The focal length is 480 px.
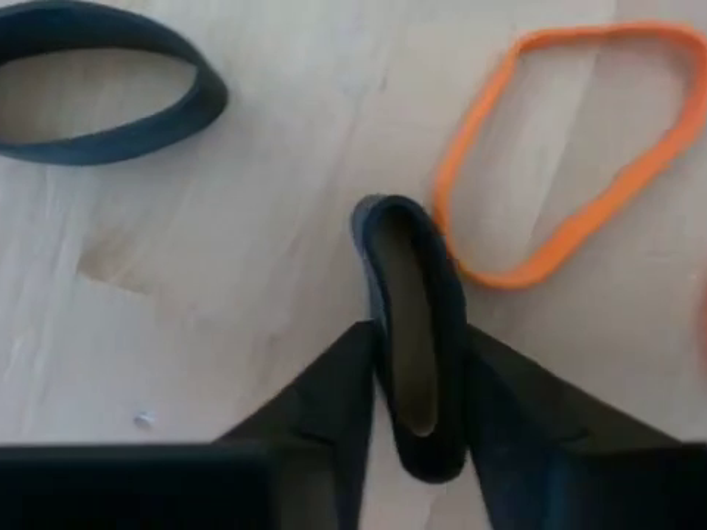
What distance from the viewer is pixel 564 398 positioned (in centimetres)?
6.9

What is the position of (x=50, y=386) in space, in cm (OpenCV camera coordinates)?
(-6.5, 2.6, 10.6)

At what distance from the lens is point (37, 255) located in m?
0.102

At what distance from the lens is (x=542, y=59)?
0.098 meters

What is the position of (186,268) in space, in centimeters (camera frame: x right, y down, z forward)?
(-3.5, 0.1, 10.3)

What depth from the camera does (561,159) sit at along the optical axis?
3.97 inches

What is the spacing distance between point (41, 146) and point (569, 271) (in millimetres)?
108

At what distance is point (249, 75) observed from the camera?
0.097 metres

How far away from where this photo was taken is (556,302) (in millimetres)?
105

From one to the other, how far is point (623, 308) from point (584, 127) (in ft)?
0.137

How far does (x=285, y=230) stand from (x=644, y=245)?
0.261 feet

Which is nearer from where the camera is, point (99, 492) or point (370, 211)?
point (99, 492)

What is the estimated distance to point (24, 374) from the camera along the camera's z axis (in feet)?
0.346

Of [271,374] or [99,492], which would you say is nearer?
[99,492]

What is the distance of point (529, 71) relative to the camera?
0.322 feet

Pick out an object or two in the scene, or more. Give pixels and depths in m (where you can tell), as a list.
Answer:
- wooden table (199,295): 0.104 m
- dark rubber band (410,331)
- orange rubber band (575,147)

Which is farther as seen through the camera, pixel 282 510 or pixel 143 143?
pixel 143 143
